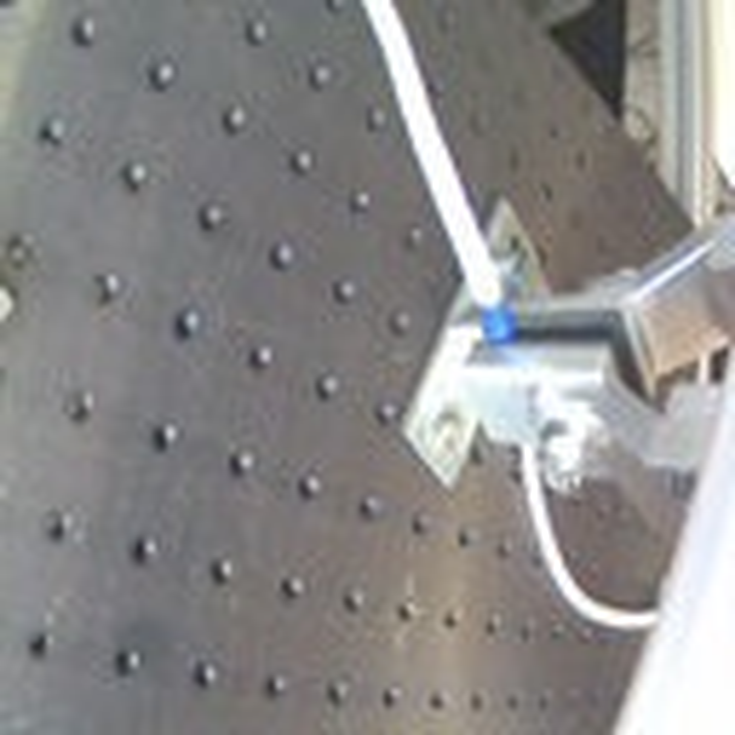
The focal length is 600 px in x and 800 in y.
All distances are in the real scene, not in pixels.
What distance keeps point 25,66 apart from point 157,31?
0.126 ft

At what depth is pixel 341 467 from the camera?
190mm

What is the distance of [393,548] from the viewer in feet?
0.660

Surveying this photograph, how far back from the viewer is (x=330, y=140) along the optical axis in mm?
189

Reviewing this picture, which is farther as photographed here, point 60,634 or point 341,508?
point 341,508

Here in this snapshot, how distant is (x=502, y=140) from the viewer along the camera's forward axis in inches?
9.42

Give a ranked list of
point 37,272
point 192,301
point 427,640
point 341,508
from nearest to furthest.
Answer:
point 37,272 → point 192,301 → point 341,508 → point 427,640

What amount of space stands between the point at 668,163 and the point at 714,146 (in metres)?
0.049

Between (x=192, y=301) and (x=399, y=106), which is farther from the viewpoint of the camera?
(x=399, y=106)

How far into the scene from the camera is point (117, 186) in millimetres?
149

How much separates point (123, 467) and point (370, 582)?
8.7cm

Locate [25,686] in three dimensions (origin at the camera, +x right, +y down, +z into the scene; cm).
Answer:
(-8.6, 6.1, 13.1)

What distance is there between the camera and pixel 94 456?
5.68 inches

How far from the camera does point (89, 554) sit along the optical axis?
143mm

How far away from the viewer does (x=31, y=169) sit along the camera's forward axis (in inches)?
5.32

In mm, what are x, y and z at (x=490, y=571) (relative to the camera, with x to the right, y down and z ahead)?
(51, 61, 230)

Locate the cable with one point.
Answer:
(433, 180)

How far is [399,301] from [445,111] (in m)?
0.061
